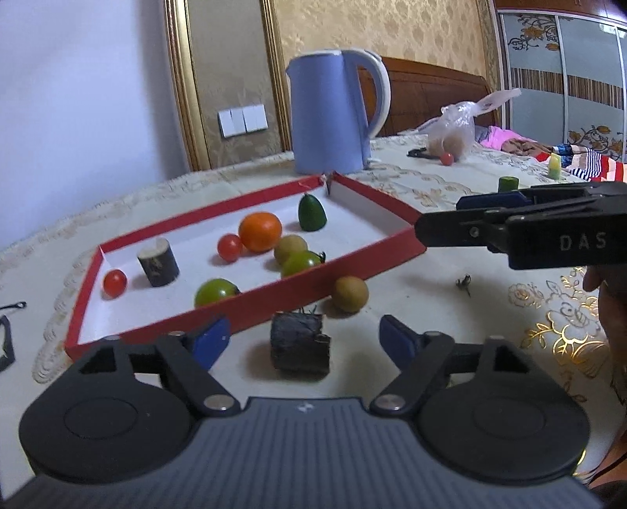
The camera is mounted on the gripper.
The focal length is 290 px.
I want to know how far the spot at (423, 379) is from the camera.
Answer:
6.6 centimetres
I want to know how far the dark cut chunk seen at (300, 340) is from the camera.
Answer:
14.4 centimetres
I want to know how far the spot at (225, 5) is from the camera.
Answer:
72.6 centimetres
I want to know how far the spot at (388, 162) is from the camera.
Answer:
55.9 centimetres
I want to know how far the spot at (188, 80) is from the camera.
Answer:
76.0 centimetres
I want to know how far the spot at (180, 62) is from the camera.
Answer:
72.1 centimetres
